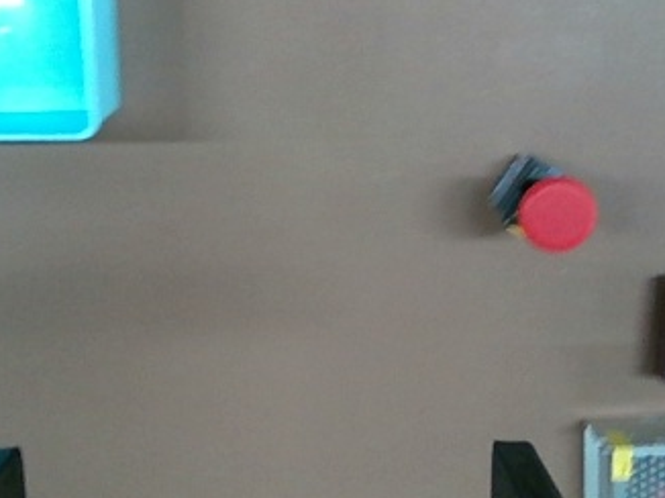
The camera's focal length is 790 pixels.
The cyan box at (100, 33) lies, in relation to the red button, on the left side of it in the image.
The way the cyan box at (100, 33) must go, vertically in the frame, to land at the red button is down.
